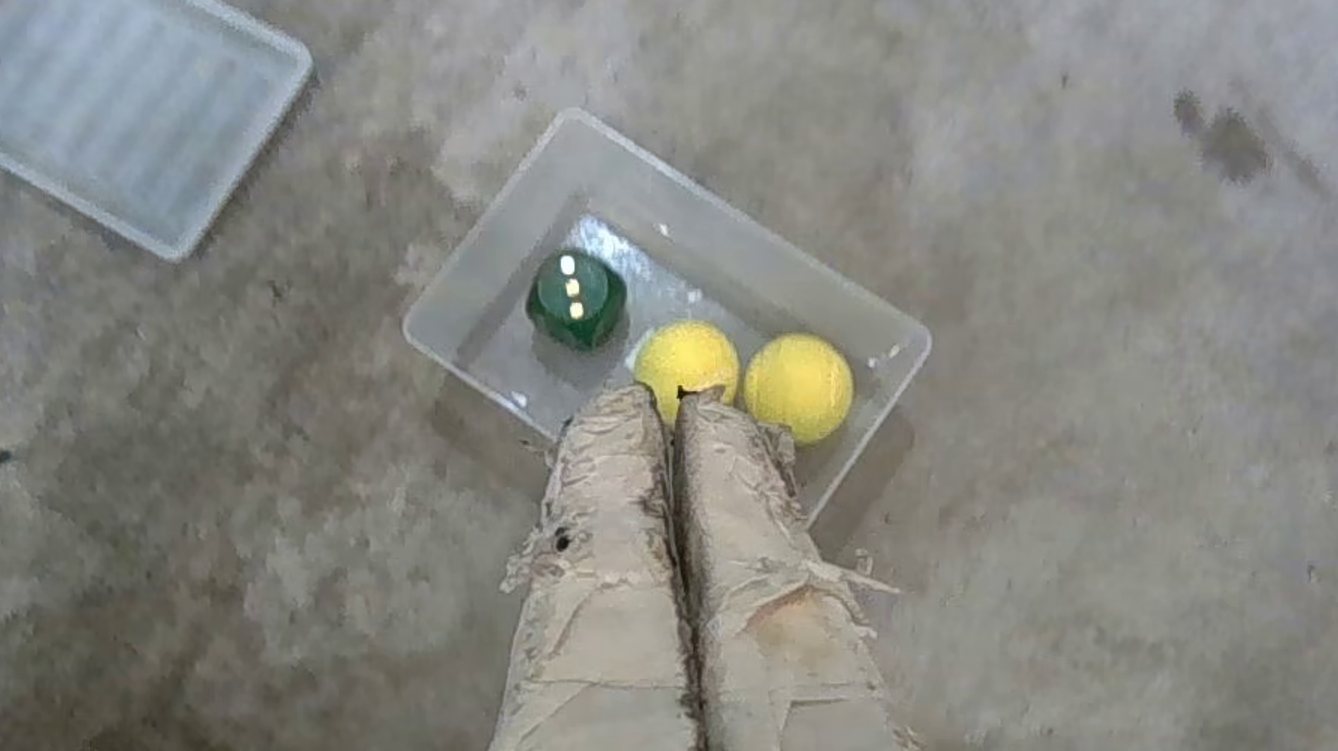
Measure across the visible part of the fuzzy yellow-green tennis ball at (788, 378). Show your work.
Real span ≈ 6.4 cm
Edge pixels: (752, 358), (846, 412)
Span in the image = √((846 − 752)² + (412 − 358)²) = 108 px
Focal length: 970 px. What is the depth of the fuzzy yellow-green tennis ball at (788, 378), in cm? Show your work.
Depth = focal length × real span ÷ span in the image = 970 × 6.4 ÷ 108 = 57.5 cm
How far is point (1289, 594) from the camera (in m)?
0.592
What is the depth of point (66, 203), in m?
0.703
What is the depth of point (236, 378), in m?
0.669
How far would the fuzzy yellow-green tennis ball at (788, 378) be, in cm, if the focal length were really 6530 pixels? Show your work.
Depth = focal length × real span ÷ span in the image = 6530 × 6.4 ÷ 108 = 387.0 cm
